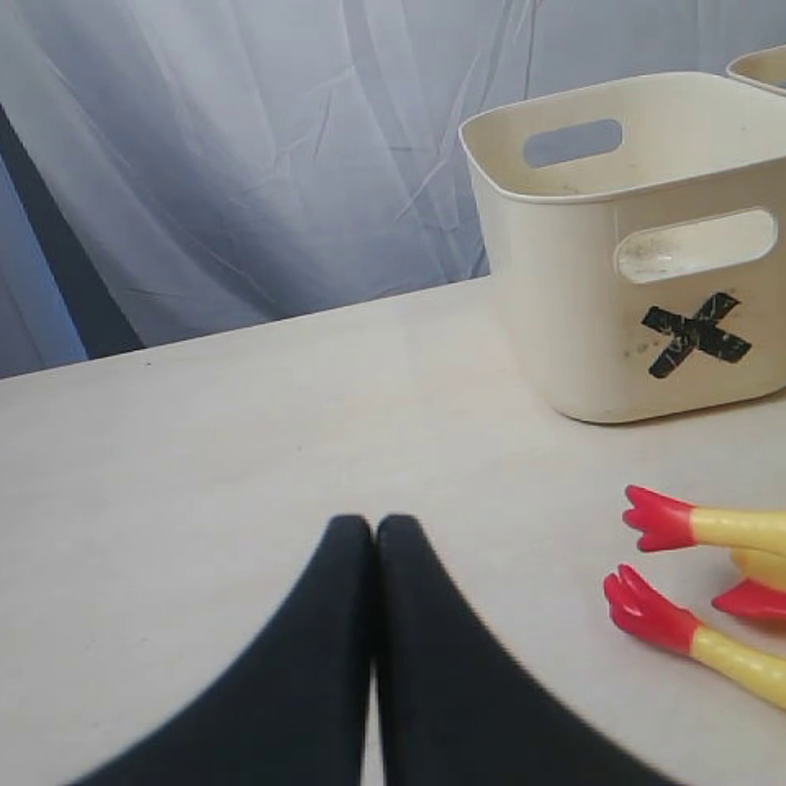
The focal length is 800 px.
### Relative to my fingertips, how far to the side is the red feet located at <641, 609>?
Approximately 4.2 inches to the right.

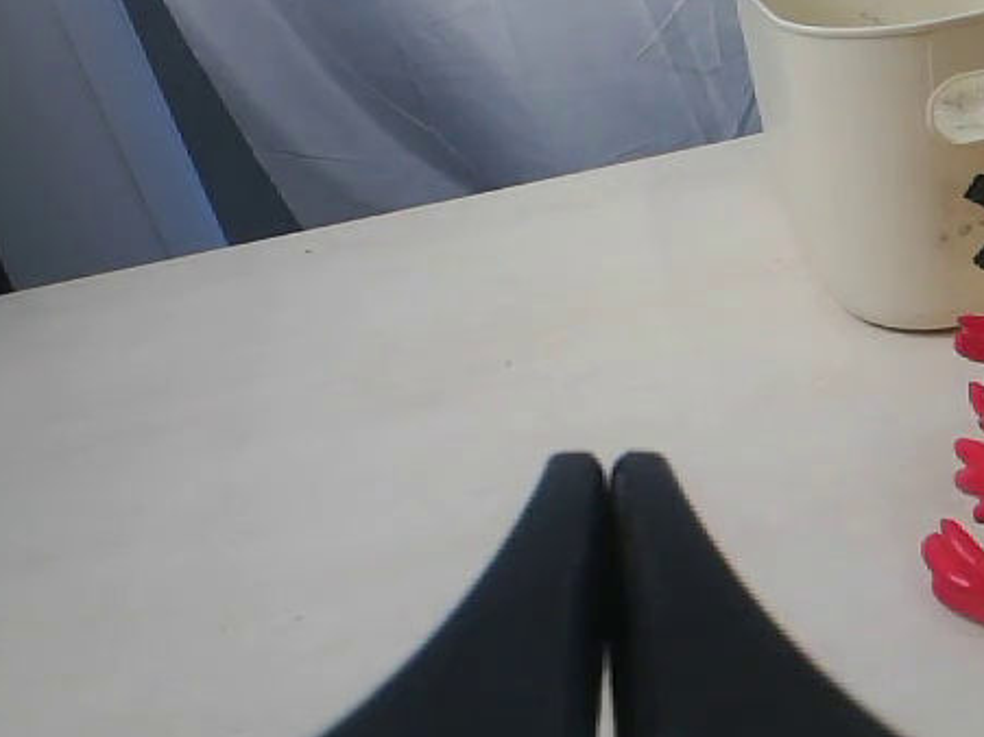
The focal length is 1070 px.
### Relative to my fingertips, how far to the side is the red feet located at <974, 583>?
Approximately 4.3 inches to the right.

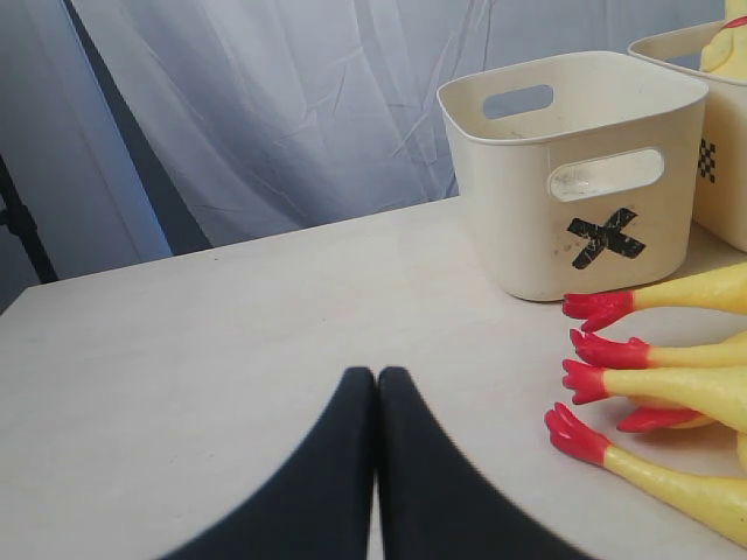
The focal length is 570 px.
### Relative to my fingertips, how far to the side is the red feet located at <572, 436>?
Approximately 4.3 inches to the right.

